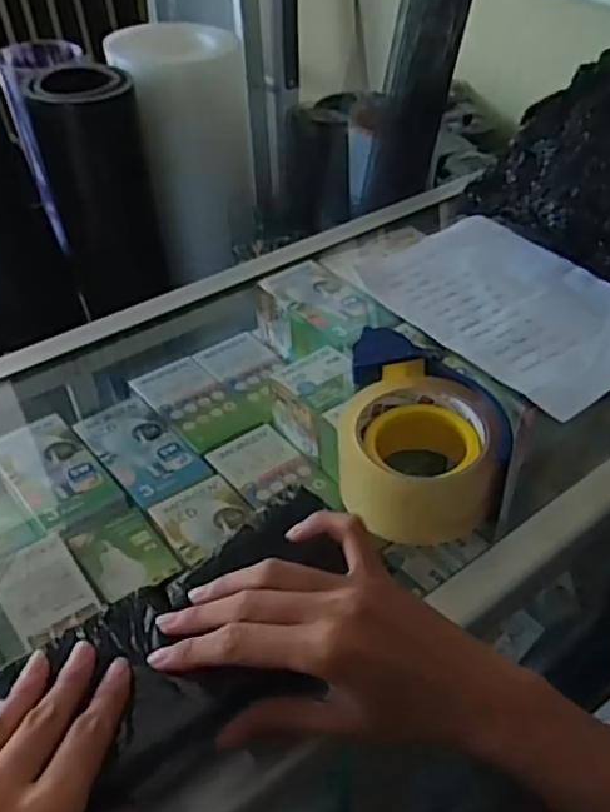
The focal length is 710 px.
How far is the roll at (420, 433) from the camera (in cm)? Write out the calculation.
Edges: (421, 360), (422, 547)
Actual size ≈ 11.8 cm
Size in pixels = sqrt((422 - 421)^2 + (547 - 360)^2) = 187 px
Distance = focal length * actual size / size in pixels = 710 * 11.8 / 187 = 44.8 cm
